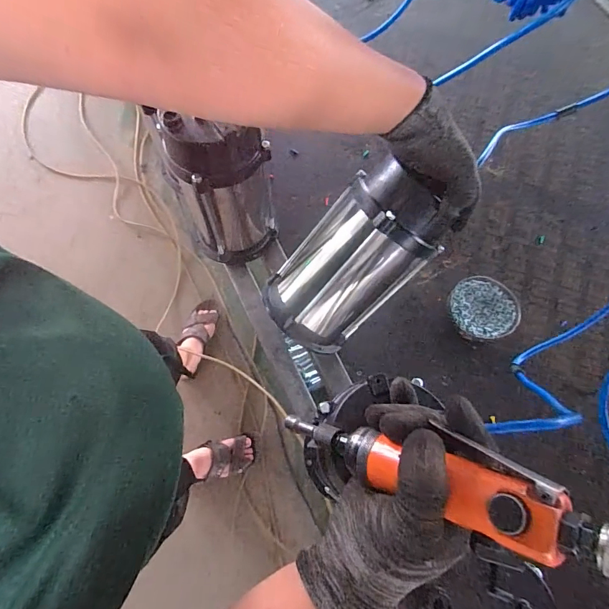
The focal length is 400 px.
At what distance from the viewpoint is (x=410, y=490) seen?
22.7 cm

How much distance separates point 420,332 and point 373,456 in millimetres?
387

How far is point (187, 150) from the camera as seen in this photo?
1.504 feet

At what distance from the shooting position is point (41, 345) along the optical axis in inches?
9.79

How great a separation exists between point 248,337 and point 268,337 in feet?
2.679

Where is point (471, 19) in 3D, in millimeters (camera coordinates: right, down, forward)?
(330, -561, 782)

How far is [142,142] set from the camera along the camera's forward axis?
1.630 metres

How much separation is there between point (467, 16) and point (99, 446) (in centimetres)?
96.7

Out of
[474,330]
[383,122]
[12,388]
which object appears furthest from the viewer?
[474,330]

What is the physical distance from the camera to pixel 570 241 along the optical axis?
2.303ft

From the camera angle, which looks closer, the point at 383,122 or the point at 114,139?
the point at 383,122

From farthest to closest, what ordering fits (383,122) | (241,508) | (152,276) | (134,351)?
(152,276) → (241,508) → (383,122) → (134,351)

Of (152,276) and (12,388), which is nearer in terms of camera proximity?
(12,388)

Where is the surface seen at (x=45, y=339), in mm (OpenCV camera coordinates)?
(-163, 22, 252)

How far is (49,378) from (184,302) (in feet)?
4.211

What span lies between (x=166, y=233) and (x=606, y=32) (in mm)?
1412

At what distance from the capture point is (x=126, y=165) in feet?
5.435

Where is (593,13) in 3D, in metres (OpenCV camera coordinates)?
(0.628, -0.633, 0.861)

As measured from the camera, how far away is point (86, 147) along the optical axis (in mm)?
1668

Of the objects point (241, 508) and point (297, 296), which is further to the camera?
point (241, 508)

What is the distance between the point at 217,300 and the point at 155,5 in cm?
131.4

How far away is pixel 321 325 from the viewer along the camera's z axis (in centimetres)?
53.2

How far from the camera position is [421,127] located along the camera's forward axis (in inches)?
15.31
